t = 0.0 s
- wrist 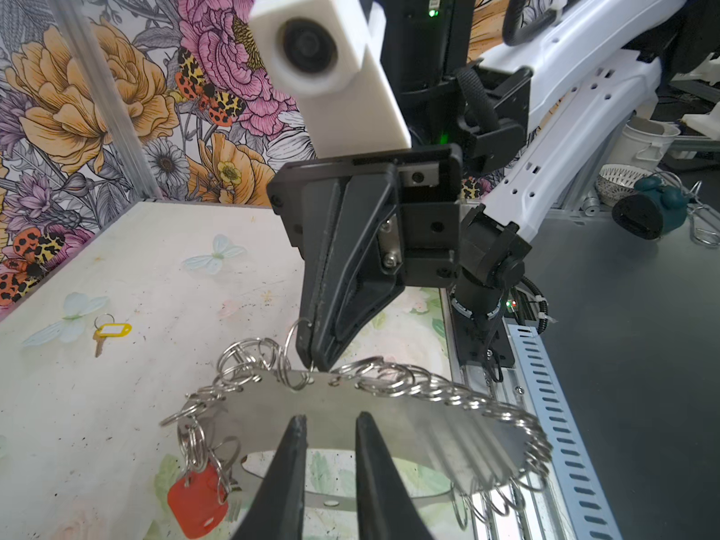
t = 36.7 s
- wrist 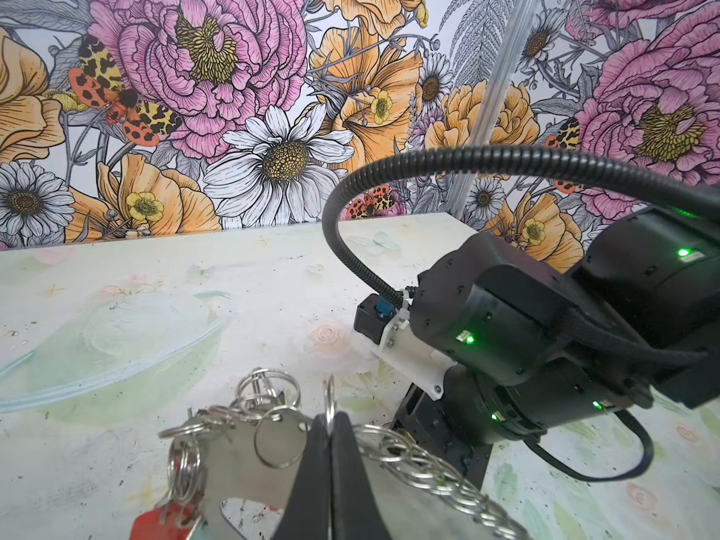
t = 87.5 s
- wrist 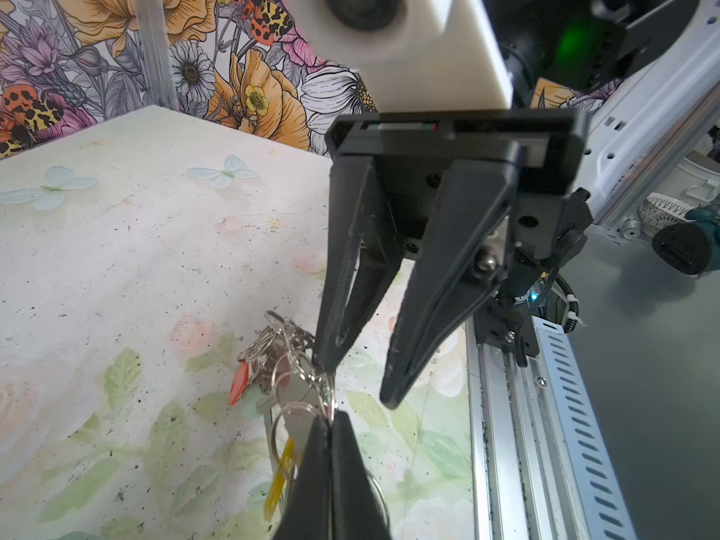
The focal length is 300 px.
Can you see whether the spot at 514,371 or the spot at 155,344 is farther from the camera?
the spot at 514,371
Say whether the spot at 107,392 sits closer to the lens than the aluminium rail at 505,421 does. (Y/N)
Y
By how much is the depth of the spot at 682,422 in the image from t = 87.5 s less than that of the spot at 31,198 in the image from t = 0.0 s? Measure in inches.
5.4 in
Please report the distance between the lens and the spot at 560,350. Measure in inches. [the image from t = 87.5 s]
15.7 in
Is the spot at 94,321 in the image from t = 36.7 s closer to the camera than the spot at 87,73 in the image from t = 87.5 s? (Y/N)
Y
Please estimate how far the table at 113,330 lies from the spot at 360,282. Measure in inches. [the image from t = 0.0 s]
19.1 in
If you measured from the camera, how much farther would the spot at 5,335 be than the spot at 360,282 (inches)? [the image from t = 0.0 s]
10.6 in
